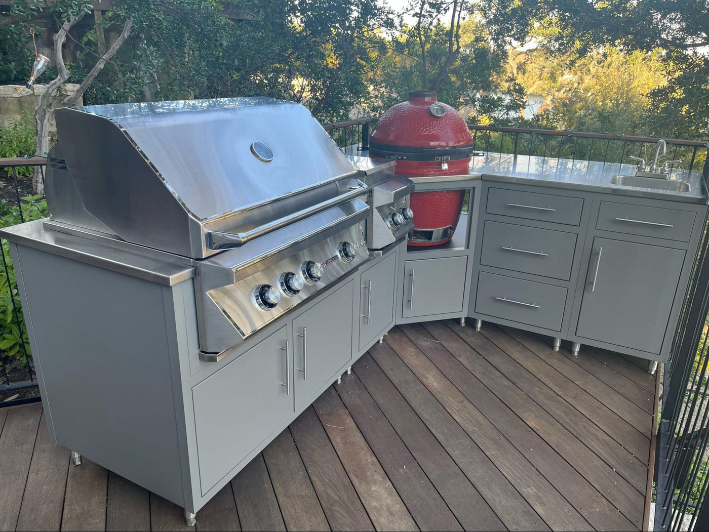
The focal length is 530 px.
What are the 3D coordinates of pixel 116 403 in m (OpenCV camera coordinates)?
(-0.83, 0.48, 1.84)

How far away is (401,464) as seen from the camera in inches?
87.7

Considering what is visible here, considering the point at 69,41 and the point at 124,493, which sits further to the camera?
the point at 69,41

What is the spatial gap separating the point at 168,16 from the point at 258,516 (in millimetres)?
6167

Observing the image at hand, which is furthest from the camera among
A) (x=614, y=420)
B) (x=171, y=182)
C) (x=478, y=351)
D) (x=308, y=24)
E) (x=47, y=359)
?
(x=308, y=24)

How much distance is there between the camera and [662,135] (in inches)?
306

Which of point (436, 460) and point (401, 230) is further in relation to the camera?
point (401, 230)

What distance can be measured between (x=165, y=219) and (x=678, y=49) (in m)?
8.31

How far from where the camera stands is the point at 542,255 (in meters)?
3.00

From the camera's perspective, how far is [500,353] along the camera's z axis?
122 inches

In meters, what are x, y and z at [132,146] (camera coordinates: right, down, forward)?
(-0.65, -0.35, 1.54)

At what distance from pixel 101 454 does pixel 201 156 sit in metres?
1.19

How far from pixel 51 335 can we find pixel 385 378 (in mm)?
1601

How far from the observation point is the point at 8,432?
7.67 feet

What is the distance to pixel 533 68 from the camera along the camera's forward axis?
836 centimetres

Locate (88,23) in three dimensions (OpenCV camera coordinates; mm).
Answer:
(-3787, -3452, 7527)

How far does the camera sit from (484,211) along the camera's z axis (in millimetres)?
3084

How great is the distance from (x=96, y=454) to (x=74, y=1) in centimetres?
509

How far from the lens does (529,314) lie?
3.14 metres

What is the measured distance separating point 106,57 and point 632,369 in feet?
20.9

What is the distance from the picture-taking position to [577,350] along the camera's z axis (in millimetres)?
3104

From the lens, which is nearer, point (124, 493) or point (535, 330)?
point (124, 493)

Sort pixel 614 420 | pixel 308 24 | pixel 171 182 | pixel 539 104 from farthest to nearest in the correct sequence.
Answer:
pixel 539 104
pixel 308 24
pixel 614 420
pixel 171 182
